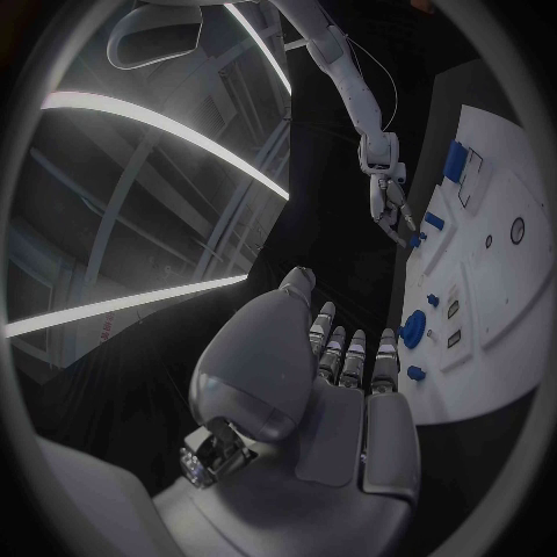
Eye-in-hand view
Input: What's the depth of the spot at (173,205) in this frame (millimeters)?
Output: 1809 mm
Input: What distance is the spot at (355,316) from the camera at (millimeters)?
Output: 1046 mm
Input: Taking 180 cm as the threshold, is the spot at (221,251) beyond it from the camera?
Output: Yes
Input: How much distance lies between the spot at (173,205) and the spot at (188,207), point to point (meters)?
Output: 0.241 m
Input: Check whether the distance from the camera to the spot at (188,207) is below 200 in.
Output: Yes
